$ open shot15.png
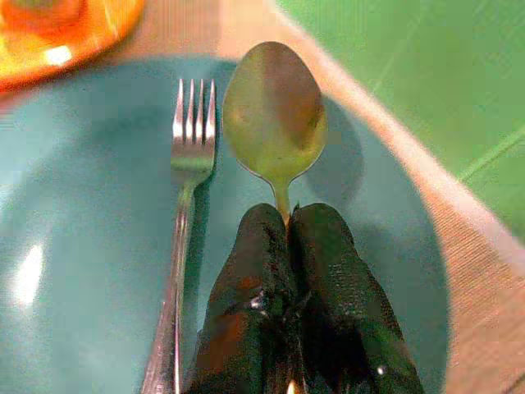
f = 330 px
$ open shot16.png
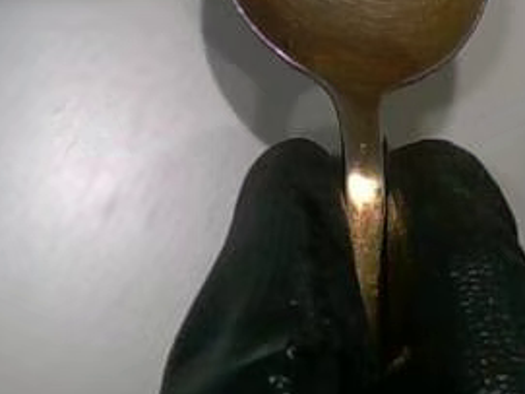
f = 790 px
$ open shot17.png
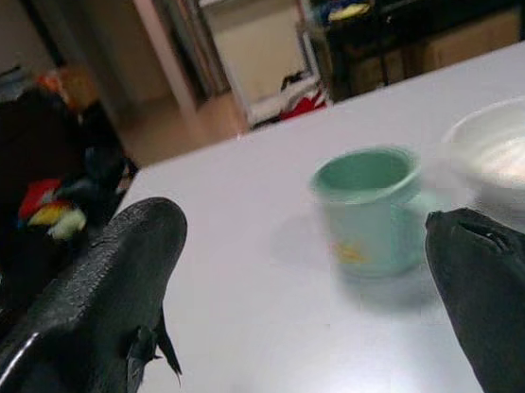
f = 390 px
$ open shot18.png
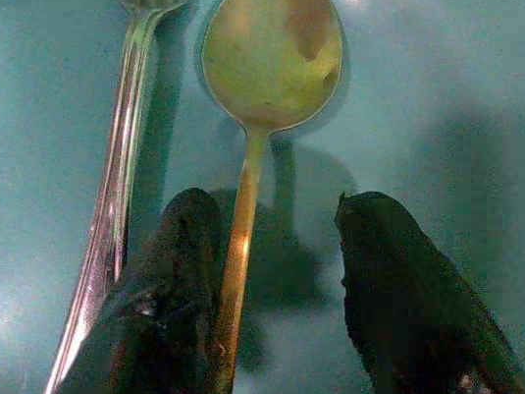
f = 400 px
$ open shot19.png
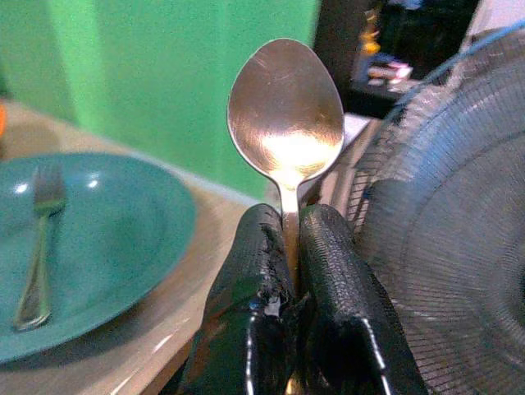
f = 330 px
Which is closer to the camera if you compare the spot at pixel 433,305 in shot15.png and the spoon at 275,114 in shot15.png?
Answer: I'd say the spoon at 275,114 in shot15.png.
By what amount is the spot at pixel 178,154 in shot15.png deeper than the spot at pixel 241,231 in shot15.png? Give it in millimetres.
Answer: About 82 millimeters.
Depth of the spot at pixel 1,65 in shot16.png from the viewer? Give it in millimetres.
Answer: 116 millimeters or so.
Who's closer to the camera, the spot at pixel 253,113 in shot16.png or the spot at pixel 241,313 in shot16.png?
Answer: The closer one is the spot at pixel 241,313 in shot16.png.
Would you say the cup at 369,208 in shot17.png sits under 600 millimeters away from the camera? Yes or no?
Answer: yes
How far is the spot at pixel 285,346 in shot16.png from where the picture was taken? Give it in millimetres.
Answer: Close to 63 millimeters.
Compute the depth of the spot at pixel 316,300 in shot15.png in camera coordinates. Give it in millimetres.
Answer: I'd estimate 65 millimeters.
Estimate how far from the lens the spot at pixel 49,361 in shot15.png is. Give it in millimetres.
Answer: About 128 millimeters from the camera.
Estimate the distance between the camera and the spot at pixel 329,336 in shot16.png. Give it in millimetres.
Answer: About 64 millimeters from the camera.
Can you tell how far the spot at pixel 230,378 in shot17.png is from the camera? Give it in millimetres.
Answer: 287 millimeters, roughly.
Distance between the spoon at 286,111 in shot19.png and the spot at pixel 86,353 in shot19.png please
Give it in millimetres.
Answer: Best guess: 181 millimeters.
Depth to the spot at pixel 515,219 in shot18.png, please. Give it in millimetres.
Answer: 109 millimeters from the camera.
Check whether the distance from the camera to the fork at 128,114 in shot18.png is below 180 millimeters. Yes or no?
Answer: yes
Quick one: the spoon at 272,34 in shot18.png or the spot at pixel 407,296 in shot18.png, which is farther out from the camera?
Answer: The spoon at 272,34 in shot18.png is further.
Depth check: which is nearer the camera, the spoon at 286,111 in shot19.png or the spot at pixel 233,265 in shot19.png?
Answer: Closer: the spot at pixel 233,265 in shot19.png
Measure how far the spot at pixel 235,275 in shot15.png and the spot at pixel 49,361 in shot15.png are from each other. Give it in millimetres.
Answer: Just about 107 millimeters.
